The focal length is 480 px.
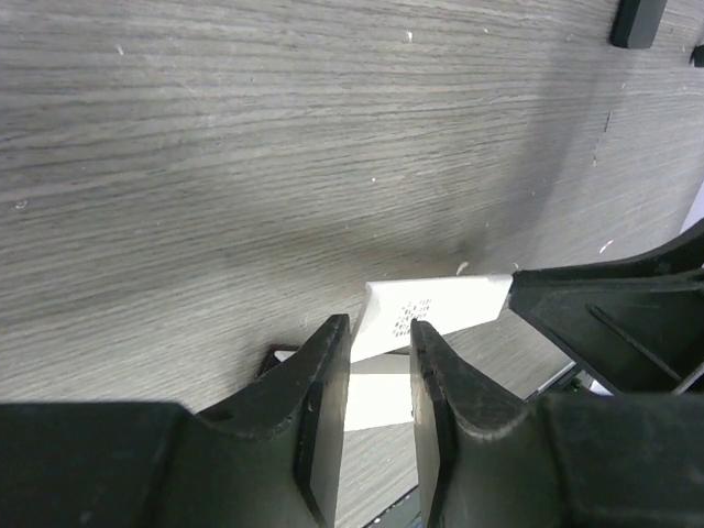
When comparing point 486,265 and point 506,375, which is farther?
point 506,375

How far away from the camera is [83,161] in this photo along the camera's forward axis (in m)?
0.12

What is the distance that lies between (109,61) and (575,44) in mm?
225

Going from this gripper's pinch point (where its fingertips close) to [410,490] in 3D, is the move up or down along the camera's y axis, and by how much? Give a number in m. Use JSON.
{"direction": "down", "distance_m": 0.152}

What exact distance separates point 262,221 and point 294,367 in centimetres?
7.4

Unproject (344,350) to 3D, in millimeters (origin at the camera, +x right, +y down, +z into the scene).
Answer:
(-2, 22, 122)

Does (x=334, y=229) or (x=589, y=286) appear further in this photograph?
(x=589, y=286)

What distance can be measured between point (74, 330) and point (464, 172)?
169 millimetres

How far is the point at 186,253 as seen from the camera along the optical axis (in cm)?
14.7

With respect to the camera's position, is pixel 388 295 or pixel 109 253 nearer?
pixel 109 253

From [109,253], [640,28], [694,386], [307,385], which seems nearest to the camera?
[307,385]

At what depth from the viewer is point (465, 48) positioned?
0.19 m

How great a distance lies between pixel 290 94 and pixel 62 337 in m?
0.10

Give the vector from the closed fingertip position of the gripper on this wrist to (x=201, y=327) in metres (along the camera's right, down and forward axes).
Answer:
(-0.058, 0.002, 0.014)

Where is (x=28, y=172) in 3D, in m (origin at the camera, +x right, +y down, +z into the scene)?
(-0.073, -0.021, 0.113)

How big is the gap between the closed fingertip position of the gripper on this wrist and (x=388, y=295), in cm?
1.4

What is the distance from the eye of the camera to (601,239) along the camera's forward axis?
400 mm

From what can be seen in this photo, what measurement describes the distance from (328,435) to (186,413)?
0.184 ft

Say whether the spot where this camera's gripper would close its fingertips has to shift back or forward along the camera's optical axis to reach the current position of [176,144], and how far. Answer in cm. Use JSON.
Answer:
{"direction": "back", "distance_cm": 1.8}

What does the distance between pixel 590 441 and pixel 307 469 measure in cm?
4.4

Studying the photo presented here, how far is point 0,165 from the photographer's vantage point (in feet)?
0.36

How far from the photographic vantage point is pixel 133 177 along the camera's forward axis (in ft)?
0.42

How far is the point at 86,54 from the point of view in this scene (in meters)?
0.11

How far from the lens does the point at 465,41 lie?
186 millimetres

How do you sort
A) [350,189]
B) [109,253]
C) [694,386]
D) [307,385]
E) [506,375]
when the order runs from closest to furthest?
1. [307,385]
2. [109,253]
3. [350,189]
4. [694,386]
5. [506,375]

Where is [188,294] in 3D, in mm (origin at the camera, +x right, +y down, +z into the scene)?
(-51, 10, 154)

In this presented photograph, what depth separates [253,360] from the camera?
0.610 feet
